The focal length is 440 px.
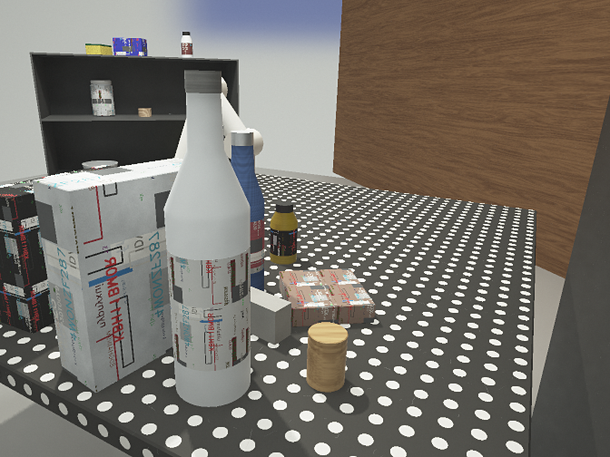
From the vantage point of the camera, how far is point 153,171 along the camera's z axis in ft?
1.46

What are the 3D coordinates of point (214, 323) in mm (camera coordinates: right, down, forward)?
(-80, 84, 388)

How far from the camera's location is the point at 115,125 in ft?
6.17

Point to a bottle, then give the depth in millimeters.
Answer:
(283, 234), 732 millimeters

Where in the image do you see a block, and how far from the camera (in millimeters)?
(270, 316), 512 millimeters

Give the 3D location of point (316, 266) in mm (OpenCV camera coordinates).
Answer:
(18, 63, 748)

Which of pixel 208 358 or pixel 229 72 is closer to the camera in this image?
pixel 208 358

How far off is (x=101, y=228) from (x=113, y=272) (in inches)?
1.84

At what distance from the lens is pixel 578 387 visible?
0.75 meters

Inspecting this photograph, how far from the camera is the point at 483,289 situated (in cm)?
68.8

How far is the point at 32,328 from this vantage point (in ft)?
1.68

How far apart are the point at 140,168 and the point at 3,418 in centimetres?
143.5

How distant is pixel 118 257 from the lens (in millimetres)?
413

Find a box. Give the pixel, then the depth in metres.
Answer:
(108,267), 0.406 metres

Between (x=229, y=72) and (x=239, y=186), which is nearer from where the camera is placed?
(x=239, y=186)

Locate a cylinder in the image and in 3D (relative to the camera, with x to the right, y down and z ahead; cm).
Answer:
(326, 356), at (2.0, 12.4, 43.1)

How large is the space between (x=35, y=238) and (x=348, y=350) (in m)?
0.39

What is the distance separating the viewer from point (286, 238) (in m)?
0.73

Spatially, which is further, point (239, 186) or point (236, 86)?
point (236, 86)

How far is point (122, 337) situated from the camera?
436 mm

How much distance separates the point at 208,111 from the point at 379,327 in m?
0.35
